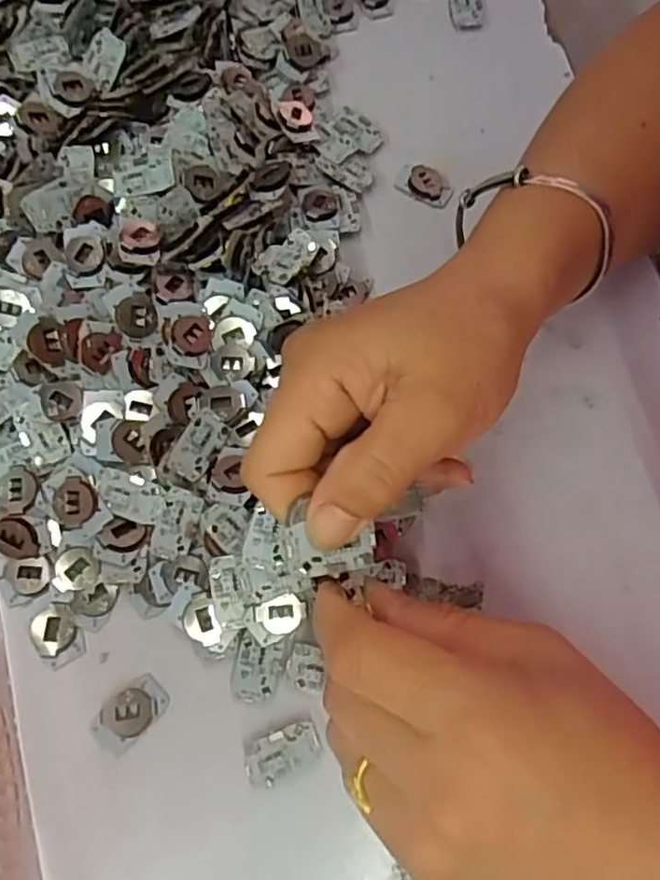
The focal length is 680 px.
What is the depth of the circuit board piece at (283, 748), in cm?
26.9
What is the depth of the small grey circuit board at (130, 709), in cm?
27.2
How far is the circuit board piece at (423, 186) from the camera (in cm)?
35.4
